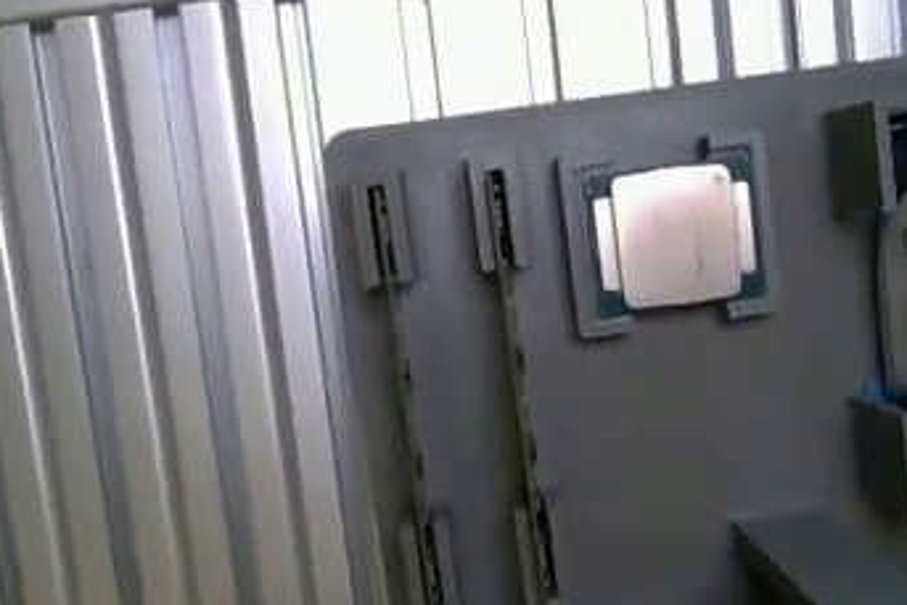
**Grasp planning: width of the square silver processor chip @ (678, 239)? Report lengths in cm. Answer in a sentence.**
Edge to edge, the square silver processor chip @ (678, 239) spans 4.8 cm.

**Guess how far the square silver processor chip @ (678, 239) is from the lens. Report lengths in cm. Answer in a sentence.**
The square silver processor chip @ (678, 239) appears at a camera distance of 32.3 cm.

